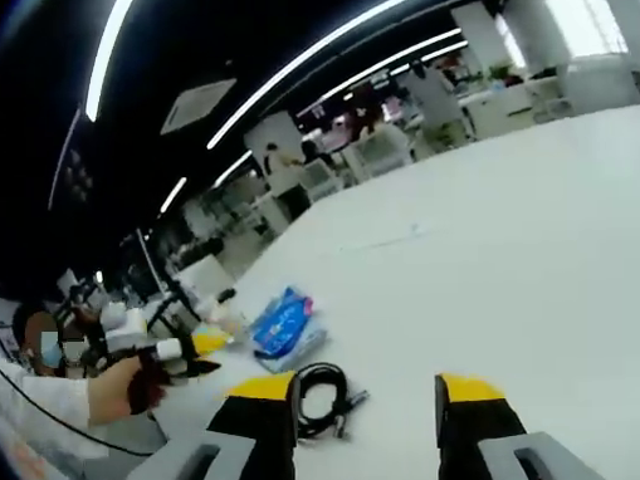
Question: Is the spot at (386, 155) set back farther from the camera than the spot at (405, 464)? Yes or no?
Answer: yes

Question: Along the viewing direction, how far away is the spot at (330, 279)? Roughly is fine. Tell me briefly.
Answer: The estimated depth of the spot at (330, 279) from the camera is 0.56 m.

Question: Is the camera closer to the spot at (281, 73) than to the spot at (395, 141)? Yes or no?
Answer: no

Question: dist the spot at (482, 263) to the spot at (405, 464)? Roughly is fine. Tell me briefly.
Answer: The real-world distance between the spot at (482, 263) and the spot at (405, 464) is approximately 0.29 m.

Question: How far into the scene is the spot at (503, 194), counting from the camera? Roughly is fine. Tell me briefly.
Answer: The spot at (503, 194) has a depth from the camera of 0.44 m.

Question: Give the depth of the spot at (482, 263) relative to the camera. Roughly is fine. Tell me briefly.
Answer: In camera coordinates, the spot at (482, 263) has a depth of 0.33 m.

